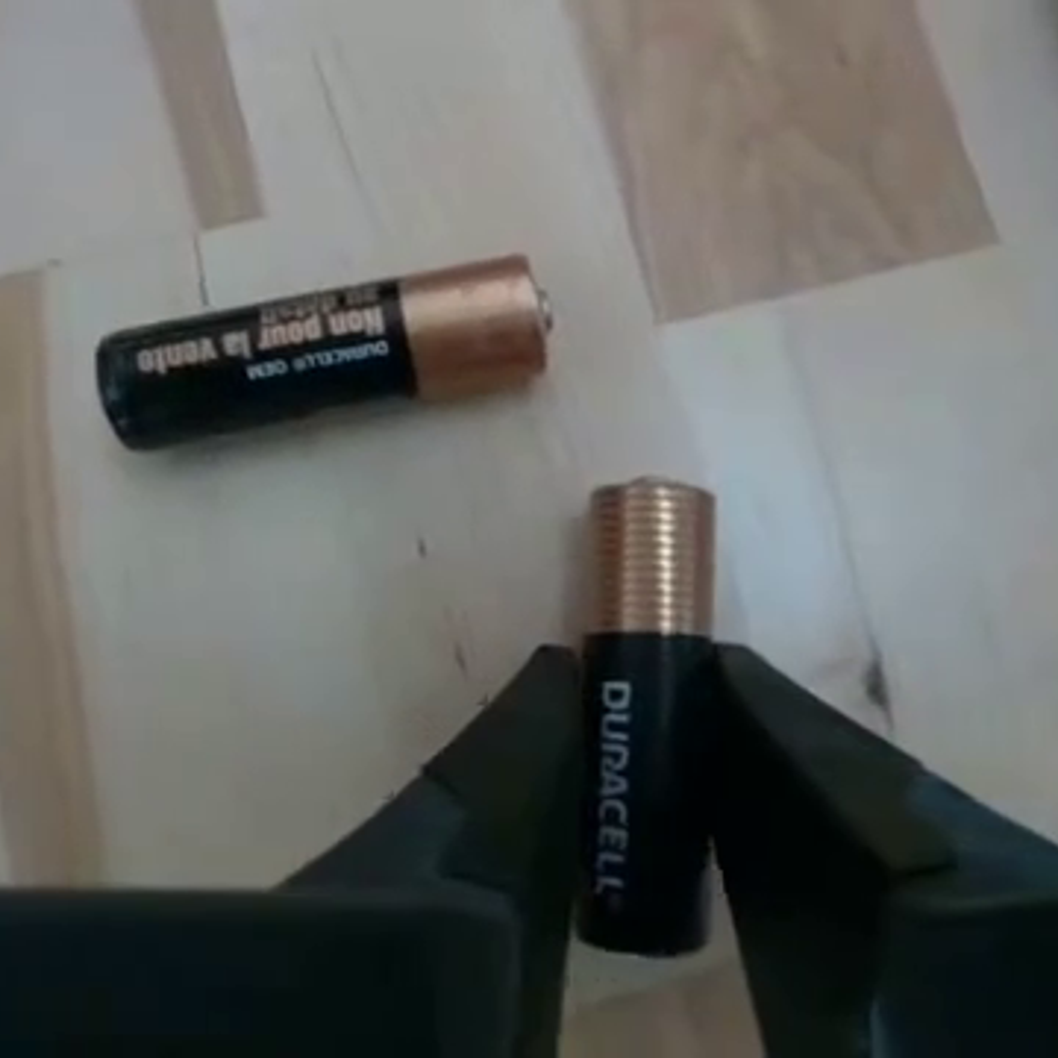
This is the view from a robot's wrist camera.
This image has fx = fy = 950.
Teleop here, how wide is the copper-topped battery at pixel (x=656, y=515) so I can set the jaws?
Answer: 1.0 cm
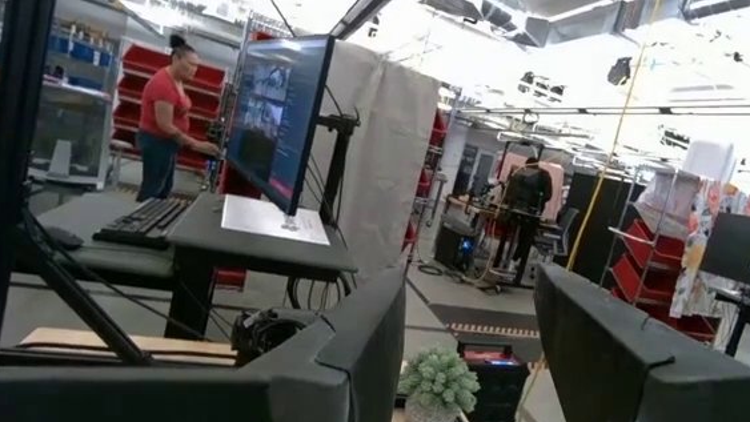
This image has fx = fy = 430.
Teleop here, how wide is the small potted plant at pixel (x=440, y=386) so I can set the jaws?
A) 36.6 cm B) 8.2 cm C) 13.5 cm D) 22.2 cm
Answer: C) 13.5 cm
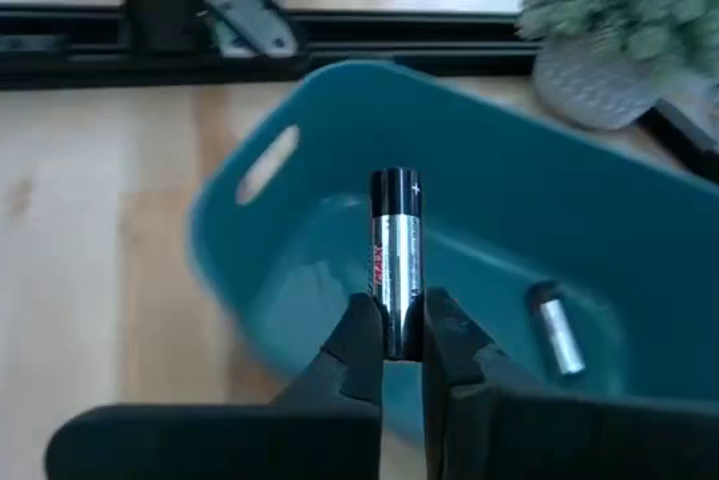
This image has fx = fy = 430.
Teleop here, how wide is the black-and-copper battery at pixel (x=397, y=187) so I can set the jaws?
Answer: 1.1 cm
